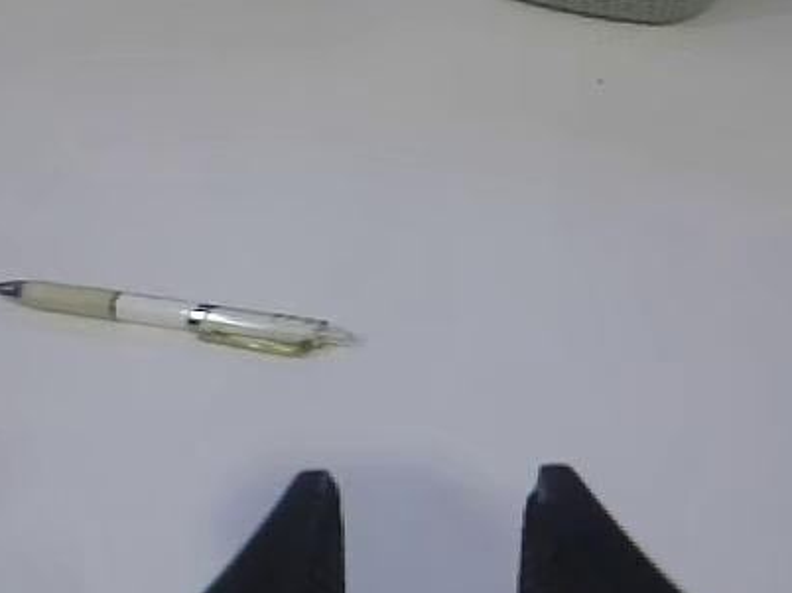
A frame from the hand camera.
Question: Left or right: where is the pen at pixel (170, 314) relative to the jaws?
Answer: Left.

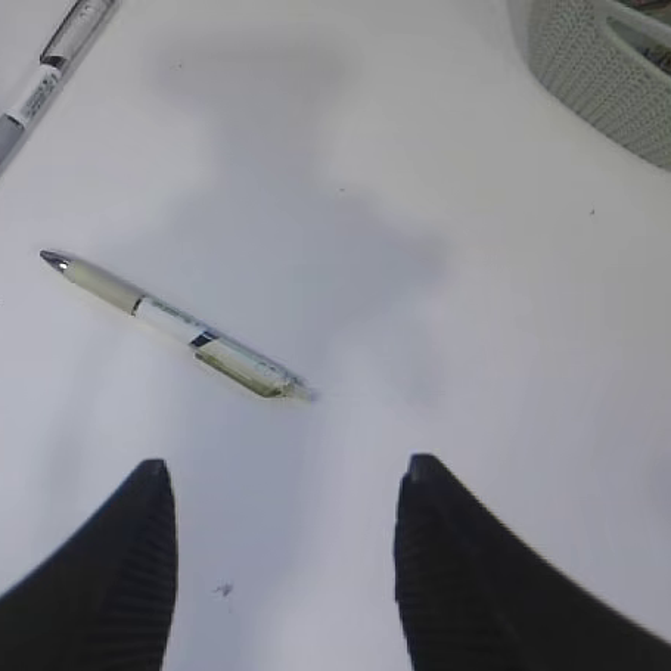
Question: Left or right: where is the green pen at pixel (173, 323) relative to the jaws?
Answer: Left.

